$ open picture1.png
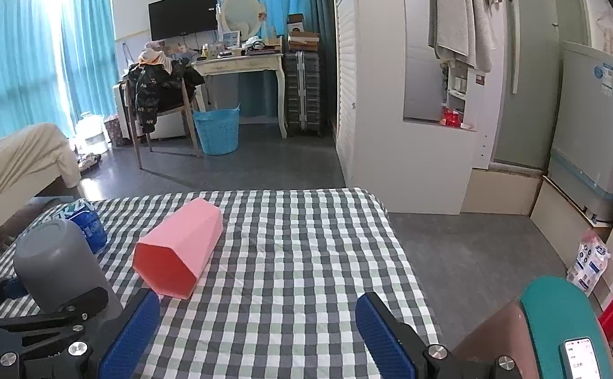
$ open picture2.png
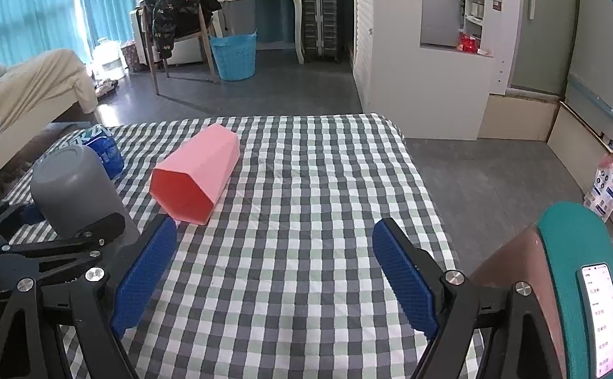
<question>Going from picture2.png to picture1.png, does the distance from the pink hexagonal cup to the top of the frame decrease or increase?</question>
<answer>increase</answer>
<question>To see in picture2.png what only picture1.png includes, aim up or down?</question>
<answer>up</answer>
